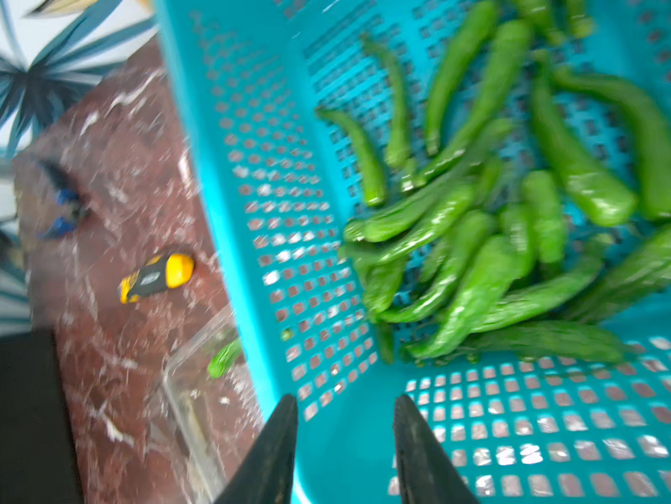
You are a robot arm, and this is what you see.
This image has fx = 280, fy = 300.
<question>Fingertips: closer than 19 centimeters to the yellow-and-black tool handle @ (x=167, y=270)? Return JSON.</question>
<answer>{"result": false}</answer>
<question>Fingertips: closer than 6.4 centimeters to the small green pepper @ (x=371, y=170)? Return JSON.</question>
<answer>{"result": false}</answer>
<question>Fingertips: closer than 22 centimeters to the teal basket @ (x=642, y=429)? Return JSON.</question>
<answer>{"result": true}</answer>
